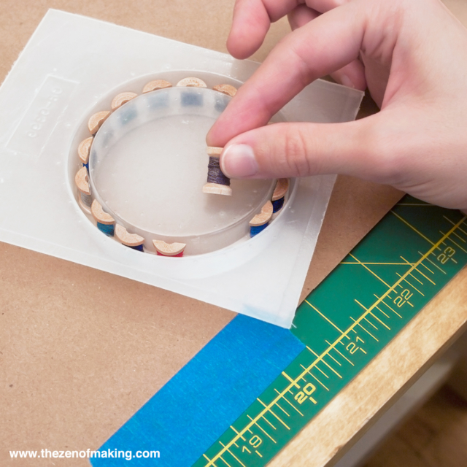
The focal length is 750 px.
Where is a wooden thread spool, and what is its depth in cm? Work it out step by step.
Pixel: (216, 174)
Edge pixels: (211, 146), (220, 194)
Size in pixels = sqrt((220 - 211)^2 + (194 - 146)^2) = 49 px
Actual size ≈ 1.8 cm
Distance = focal length * actual size / size in pixels = 750 * 1.8 / 49 = 27.6 cm
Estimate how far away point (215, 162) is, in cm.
27.5
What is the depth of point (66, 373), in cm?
26.8
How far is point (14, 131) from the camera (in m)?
0.289
